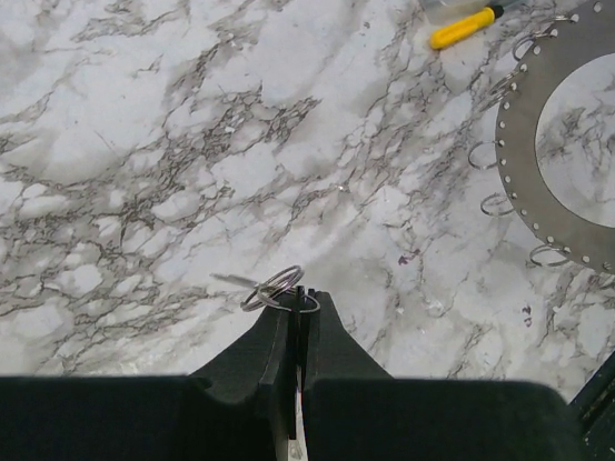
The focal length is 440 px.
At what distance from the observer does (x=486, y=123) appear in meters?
0.450

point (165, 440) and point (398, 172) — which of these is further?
point (398, 172)

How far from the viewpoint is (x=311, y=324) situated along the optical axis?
0.112m

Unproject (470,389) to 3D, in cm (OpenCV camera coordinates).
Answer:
(1.2, 1.2, 3.2)

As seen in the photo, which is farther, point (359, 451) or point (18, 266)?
point (18, 266)

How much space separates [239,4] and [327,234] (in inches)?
9.37

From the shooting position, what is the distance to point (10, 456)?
31 mm

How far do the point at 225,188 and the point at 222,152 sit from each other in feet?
0.108

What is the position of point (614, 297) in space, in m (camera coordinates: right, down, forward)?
(0.319, 0.069, 0.435)

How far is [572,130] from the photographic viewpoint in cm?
47.1

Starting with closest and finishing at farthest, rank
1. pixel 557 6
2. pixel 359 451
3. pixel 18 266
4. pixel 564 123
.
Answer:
pixel 359 451 < pixel 18 266 < pixel 564 123 < pixel 557 6

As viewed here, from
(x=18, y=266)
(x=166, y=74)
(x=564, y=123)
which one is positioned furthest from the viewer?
(x=564, y=123)

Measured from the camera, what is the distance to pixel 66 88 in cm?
37.6

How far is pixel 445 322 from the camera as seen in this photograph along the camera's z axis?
1.288 ft

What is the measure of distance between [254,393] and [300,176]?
1.118 ft

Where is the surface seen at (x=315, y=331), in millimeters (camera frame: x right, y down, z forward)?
(2, 24, 104)

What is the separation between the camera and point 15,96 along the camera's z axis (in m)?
0.366

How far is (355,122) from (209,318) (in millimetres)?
225

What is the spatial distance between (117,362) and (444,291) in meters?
0.284

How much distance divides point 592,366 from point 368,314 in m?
0.238

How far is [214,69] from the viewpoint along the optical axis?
0.405m

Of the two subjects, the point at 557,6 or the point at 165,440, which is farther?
the point at 557,6

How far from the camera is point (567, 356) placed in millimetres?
409
